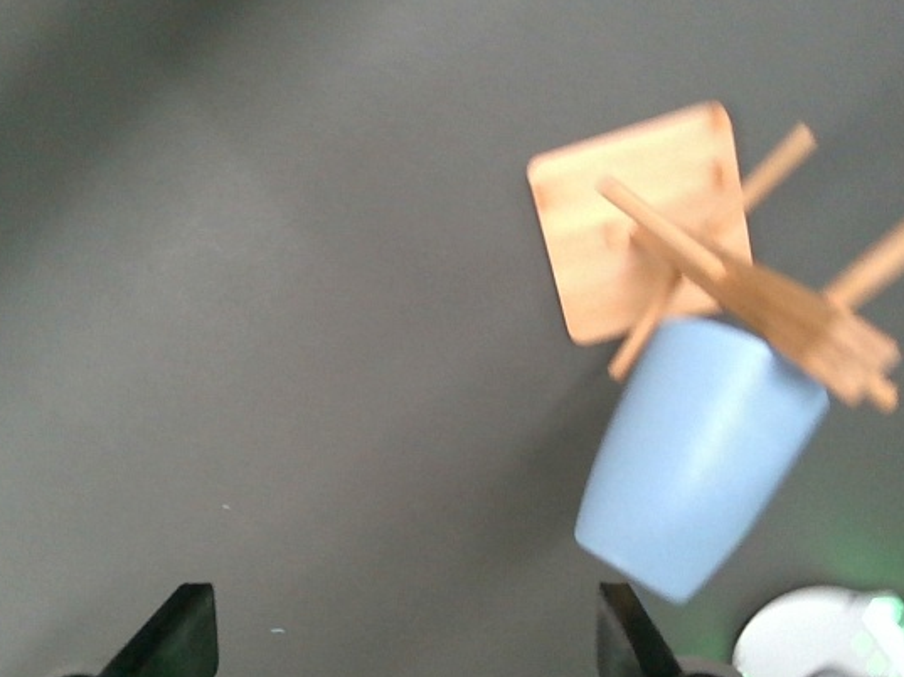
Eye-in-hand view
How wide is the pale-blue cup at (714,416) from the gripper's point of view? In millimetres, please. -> Roughly 72 mm
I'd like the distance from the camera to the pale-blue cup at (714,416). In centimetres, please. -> Roughly 25.6 cm
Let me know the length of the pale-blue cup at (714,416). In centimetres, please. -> Roughly 10.9 cm
